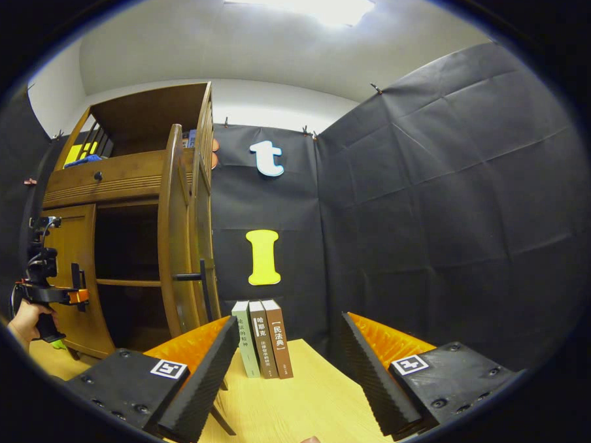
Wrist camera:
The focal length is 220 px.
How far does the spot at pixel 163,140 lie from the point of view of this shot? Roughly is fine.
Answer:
I'd estimate 0.86 metres.
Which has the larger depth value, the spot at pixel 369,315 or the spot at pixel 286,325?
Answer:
I think the spot at pixel 286,325.
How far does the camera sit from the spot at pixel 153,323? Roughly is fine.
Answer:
Depth: 0.66 metres.
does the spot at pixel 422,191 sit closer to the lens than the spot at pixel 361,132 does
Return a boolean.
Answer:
True
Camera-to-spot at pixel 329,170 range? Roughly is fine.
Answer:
Looks like 1.23 metres.
